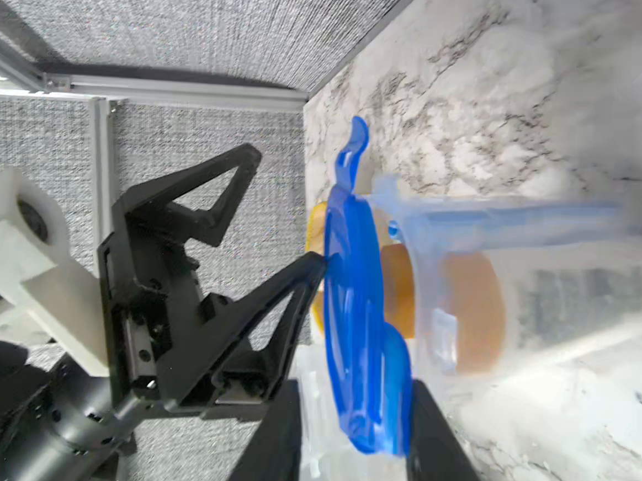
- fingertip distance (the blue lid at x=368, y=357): 0.4 in
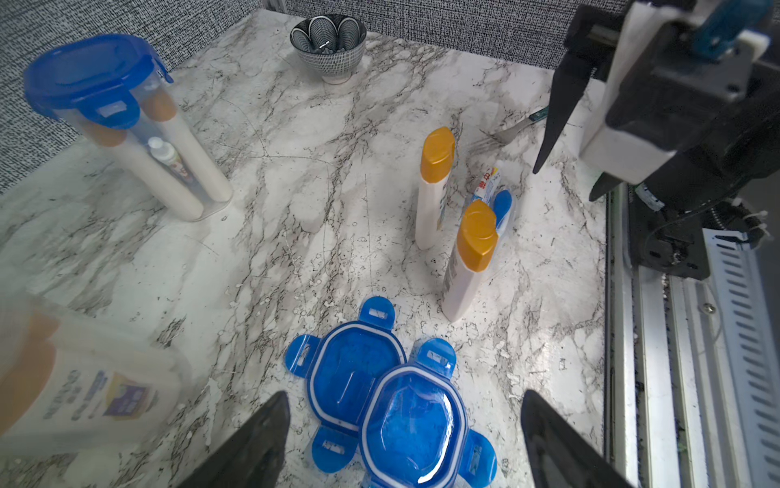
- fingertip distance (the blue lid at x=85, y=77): 11.6 in
